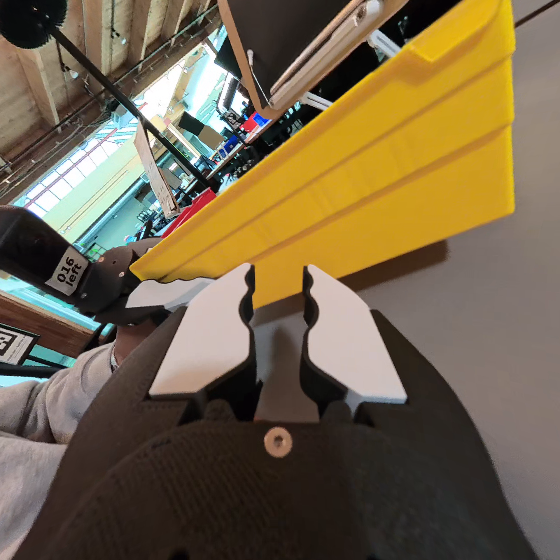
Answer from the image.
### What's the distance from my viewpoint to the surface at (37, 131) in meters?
4.715

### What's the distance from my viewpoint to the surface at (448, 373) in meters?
0.134

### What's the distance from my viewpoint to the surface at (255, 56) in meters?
0.415

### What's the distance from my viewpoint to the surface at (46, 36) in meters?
1.308

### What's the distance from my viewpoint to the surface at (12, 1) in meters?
1.095

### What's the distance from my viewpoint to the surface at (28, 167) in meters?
4.631

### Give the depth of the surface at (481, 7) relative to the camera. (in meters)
0.084

